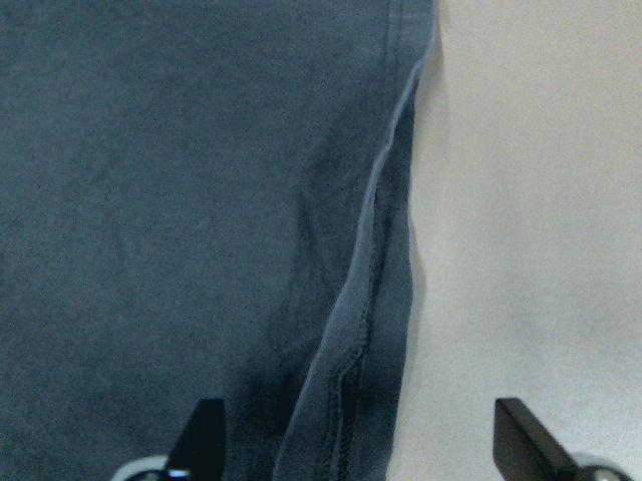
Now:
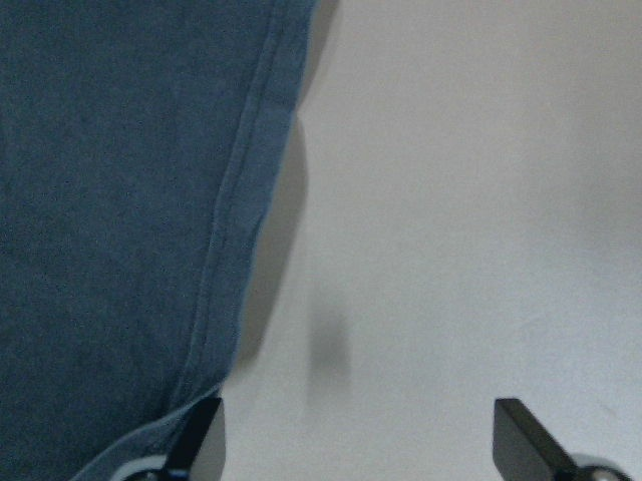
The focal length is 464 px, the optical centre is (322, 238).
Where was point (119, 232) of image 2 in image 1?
[252, 331]
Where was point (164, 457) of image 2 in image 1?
on the gripper
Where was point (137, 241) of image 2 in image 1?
[273, 343]
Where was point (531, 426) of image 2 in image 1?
on the gripper
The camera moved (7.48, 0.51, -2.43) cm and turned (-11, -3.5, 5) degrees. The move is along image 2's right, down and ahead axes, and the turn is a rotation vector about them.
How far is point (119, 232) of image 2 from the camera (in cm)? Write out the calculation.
Match in image 1: (252, 331)
Lens distortion: small
With the camera's turn undone = (252, 331) rotated by (11, 3.5, -5) degrees = (286, 245)
Parallax in x = 286 - 119 = 167 px
Pixels from centre = 286 - 322 = -36 px
Depth = (focal length * move right - pixels from centre * move ahead) / parallax = (464 * 7.48 - (-36) * (-2.43)) / 167 = (3470.72 - 87.48) / 167 = 3383.24 / 167 = 20.3 cm
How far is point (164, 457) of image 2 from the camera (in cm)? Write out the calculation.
Match in image 1: it moves with the camera, so can't triangulate
Estimated depth: about 11.6 cm
